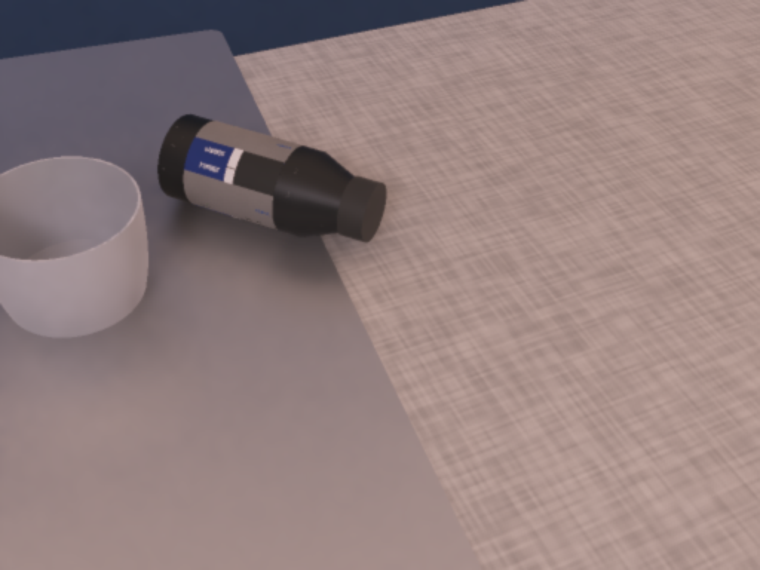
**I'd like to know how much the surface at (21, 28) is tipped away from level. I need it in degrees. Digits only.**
90

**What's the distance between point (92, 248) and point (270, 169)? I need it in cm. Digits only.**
9.6

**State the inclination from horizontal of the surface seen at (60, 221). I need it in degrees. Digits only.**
82

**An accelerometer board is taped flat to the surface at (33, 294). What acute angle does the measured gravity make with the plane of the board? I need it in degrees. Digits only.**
3

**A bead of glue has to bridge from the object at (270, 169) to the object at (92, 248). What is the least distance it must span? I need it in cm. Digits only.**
2.9

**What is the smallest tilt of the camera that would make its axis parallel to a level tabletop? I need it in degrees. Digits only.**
43

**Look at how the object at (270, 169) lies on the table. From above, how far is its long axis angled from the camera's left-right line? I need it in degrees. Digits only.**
23

